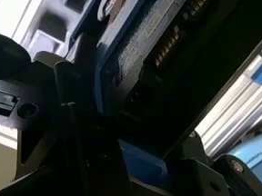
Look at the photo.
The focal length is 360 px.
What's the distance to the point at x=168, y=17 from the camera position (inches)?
4.0
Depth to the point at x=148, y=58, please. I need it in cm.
10.4
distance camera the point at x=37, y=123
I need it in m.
0.110
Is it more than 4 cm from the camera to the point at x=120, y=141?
yes
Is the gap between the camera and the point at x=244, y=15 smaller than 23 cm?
yes
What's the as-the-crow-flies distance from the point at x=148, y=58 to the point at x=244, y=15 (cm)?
2.8
